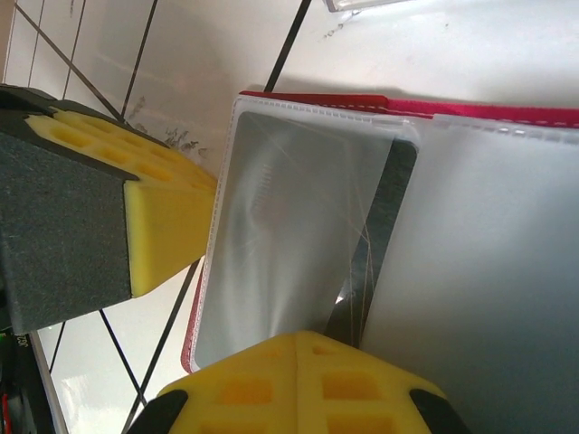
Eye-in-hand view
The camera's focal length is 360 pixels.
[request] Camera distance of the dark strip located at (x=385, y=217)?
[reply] 85 mm.
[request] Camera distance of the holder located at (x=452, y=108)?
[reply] 79 mm.
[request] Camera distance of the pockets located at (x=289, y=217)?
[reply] 101 mm.
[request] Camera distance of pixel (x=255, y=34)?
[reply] 123 mm.
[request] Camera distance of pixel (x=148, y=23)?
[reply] 175 mm.
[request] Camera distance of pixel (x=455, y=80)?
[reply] 80 mm.
